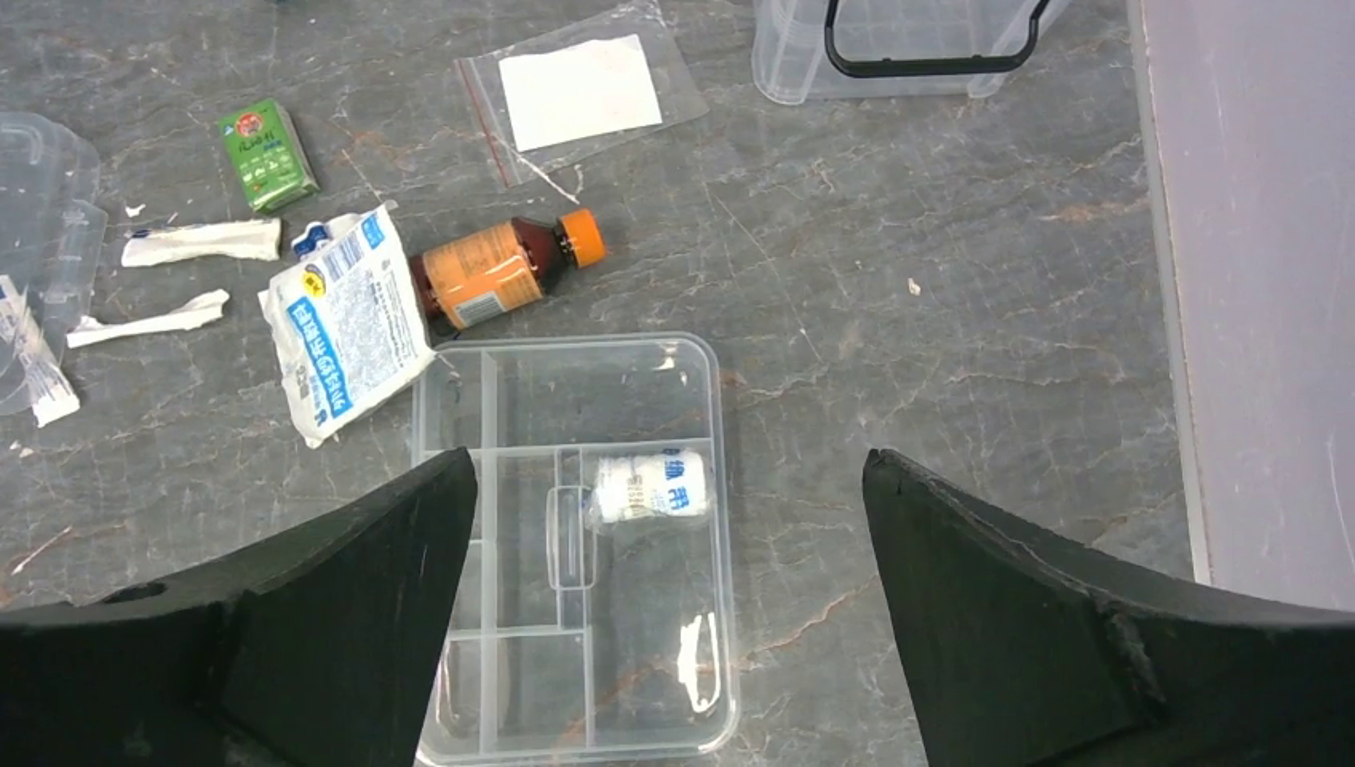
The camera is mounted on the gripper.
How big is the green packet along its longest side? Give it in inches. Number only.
2
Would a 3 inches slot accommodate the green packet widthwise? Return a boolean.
true
